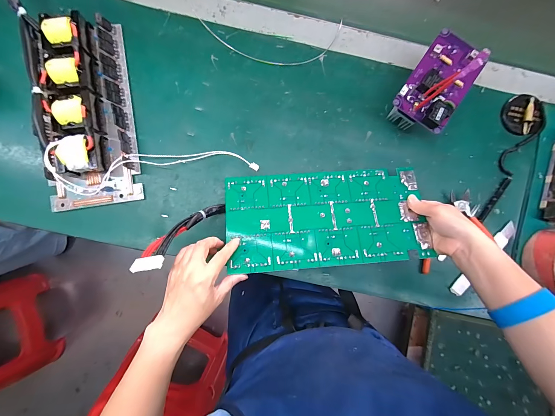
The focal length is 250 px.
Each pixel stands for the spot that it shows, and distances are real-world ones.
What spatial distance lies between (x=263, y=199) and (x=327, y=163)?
138mm

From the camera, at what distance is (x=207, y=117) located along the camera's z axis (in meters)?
0.422

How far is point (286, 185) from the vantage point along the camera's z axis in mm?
378

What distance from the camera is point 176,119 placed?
1.372 ft

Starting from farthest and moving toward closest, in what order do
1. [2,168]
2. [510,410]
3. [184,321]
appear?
1. [510,410]
2. [2,168]
3. [184,321]

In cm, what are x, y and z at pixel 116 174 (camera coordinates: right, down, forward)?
(-25.7, -5.3, 40.7)

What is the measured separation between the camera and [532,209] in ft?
1.440

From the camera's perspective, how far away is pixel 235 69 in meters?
0.430

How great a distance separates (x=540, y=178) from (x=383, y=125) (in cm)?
28.8

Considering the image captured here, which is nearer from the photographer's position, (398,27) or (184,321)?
(184,321)

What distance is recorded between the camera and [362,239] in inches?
14.02

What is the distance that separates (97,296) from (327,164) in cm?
126.9

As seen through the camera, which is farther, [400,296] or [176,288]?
[400,296]

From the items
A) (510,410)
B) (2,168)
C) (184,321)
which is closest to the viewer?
(184,321)

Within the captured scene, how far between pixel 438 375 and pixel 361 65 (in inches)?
44.43

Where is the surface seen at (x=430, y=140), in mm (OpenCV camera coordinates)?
(267, -118, 444)

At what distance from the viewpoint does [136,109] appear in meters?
0.416

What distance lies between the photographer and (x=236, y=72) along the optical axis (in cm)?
42.9

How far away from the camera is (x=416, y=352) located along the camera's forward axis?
1046 mm

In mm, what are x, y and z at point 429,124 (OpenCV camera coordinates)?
(220, -122, 370)

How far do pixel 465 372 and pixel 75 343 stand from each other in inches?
64.84

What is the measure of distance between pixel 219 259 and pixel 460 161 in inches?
17.26

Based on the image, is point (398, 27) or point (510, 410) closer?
point (398, 27)
